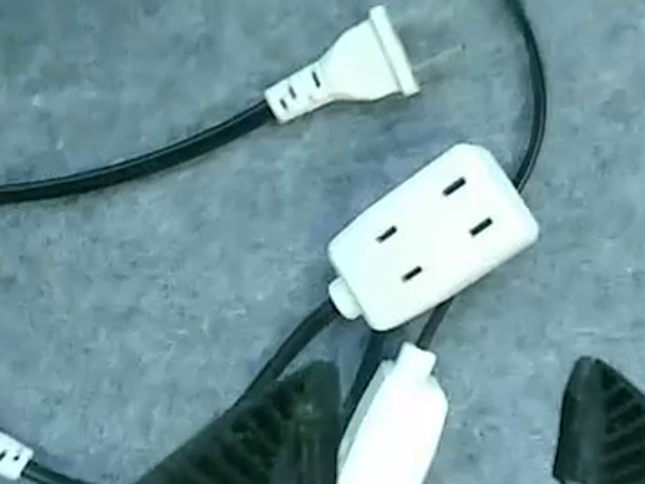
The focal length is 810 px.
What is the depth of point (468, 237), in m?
0.199
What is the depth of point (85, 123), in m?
0.220
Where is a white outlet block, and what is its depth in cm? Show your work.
Location: (434, 239)
Opposite edges: (347, 292), (511, 183)
Size in pixels = √((511 − 347)² + (292 − 183)²) = 197 px
Actual size ≈ 5.1 cm
Depth = focal length × actual size / size in pixels = 810 × 5.1 / 197 = 21.0 cm
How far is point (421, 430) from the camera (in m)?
0.207
